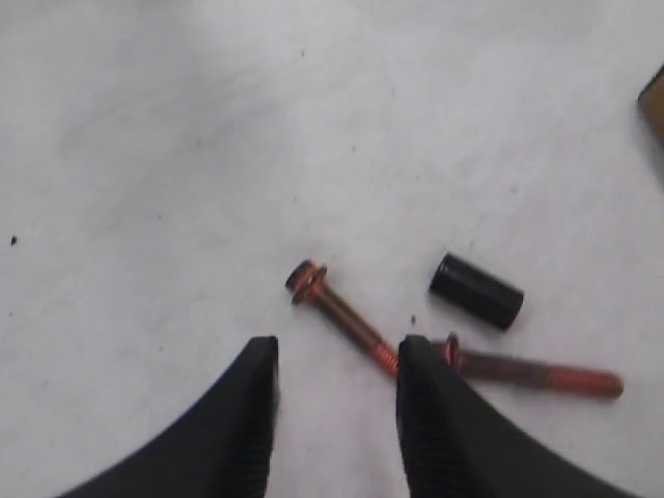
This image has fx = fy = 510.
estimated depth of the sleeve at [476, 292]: 7.9 inches
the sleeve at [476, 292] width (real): 0.7 inches
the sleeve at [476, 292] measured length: 1.4 inches
